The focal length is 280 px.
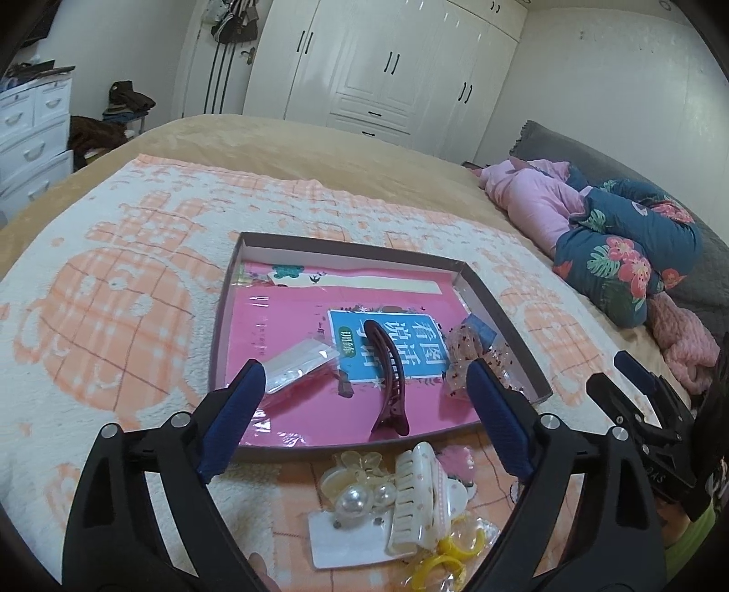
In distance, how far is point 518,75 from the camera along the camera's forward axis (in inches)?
72.86

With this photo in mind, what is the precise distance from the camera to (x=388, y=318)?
296mm

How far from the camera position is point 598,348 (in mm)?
391

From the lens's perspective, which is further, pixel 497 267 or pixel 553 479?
pixel 497 267

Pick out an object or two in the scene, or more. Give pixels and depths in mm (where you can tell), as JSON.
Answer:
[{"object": "dark red hair clip", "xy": [386, 378], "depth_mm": 209}, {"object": "shallow box", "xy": [501, 314], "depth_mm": 314}, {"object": "blue printed label", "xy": [392, 342]}, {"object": "clear packet", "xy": [299, 362]}, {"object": "blanket", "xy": [114, 296]}, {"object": "speckled organza bow", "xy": [465, 360]}]

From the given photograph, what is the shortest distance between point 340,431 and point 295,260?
0.650 ft

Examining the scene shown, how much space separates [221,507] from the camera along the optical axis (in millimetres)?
114

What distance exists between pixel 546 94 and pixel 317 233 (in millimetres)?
2585

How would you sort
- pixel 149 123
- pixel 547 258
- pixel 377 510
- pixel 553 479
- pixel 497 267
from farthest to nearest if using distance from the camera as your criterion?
pixel 149 123
pixel 547 258
pixel 497 267
pixel 377 510
pixel 553 479

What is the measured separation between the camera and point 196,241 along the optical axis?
0.30 meters

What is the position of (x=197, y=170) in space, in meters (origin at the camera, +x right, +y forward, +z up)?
(-0.336, 0.459, 0.242)

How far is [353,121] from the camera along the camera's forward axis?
2229 mm

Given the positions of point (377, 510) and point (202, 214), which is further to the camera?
point (202, 214)

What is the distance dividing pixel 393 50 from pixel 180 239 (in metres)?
2.61

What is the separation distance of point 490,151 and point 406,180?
2.18 meters

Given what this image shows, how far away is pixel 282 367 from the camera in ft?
0.63

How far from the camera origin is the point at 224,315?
20.9cm

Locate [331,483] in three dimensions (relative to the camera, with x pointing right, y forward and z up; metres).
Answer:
(-0.019, 0.136, -0.113)
